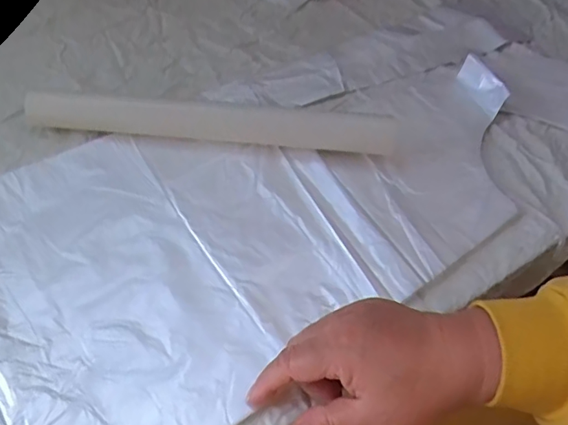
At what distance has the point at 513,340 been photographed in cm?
29.7

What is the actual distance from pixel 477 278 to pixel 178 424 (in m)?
0.264

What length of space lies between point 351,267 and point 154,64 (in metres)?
0.342

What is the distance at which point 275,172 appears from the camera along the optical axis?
0.469 meters

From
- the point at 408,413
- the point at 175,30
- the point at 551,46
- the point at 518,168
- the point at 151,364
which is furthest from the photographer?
the point at 175,30

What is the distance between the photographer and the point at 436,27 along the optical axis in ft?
1.902

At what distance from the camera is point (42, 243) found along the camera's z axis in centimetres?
41.4

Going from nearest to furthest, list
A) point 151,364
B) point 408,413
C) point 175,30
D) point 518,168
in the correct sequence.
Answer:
point 408,413 < point 151,364 < point 518,168 < point 175,30

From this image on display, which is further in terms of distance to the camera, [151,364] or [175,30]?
[175,30]

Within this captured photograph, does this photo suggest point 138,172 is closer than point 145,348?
No

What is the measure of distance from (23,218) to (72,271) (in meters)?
0.074

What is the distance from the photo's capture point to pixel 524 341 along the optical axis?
0.296 meters

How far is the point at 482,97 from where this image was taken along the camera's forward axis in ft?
1.694

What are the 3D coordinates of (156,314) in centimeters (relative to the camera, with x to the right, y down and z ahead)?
(-9.8, 7.9, 38.0)

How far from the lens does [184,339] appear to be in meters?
0.370

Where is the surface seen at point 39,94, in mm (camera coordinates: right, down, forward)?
(-237, -114, 476)

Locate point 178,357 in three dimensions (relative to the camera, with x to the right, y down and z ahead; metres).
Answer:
(-0.077, 0.107, 0.362)

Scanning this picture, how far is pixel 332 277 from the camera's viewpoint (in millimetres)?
408

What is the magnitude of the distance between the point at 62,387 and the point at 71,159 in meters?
0.222

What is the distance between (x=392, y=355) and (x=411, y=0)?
1.656ft

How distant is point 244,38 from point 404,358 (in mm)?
452

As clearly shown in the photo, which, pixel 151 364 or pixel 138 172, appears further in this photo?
pixel 138 172

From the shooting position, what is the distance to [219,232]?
0.428 metres
